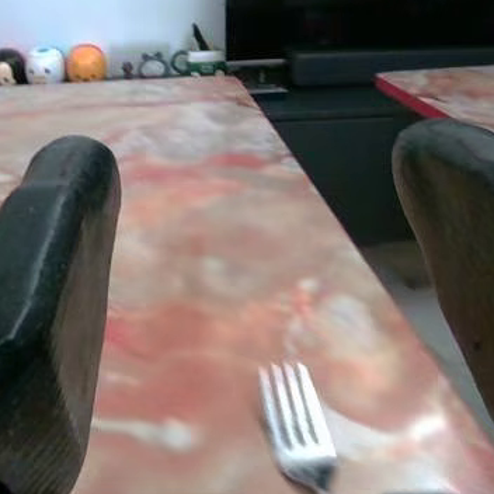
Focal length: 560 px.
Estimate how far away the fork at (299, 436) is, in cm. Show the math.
True size ≈ 2.6 cm
Endpoints: (273, 445), (328, 428)
Apparent size = √((328 - 273)² + (445 - 428)²) = 58 px
Distance = focal length × true size / apparent size = 560 × 2.6 / 58 = 25.1 cm
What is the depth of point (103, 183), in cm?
8.5
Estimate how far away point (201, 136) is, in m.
0.636
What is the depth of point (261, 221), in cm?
44.0
